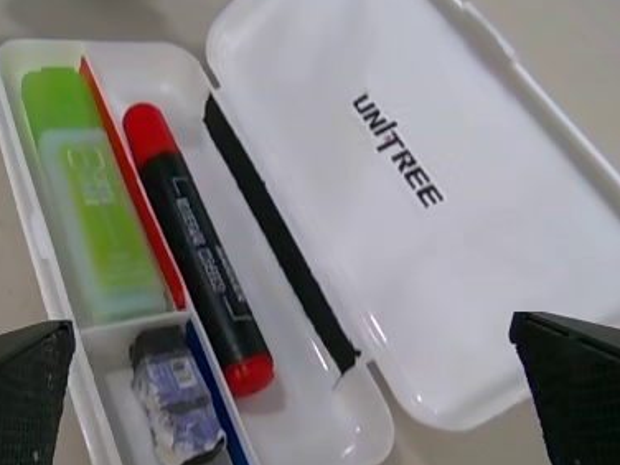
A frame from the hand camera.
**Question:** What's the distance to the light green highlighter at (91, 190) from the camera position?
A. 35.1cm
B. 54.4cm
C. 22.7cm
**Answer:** C. 22.7cm

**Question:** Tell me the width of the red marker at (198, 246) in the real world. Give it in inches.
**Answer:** 0.7in.

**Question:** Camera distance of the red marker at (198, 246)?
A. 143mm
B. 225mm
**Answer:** B. 225mm

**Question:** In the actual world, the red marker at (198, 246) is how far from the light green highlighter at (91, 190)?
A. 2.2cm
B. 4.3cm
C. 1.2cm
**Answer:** B. 4.3cm

